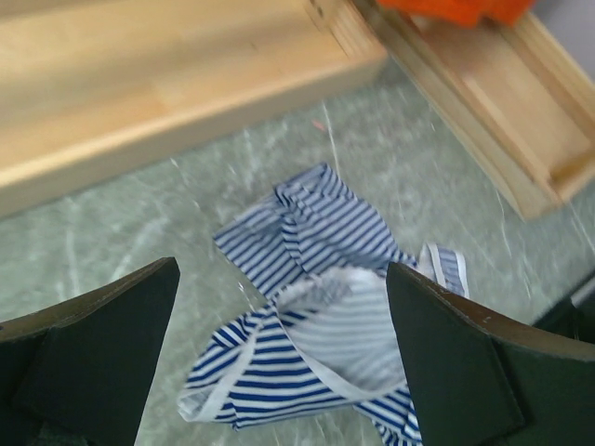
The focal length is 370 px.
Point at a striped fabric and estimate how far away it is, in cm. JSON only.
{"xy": [312, 227], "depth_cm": 36.5}
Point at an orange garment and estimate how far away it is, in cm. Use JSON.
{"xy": [466, 13], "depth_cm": 38.6}
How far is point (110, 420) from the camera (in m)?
0.096
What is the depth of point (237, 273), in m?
0.376
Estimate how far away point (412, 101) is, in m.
0.511
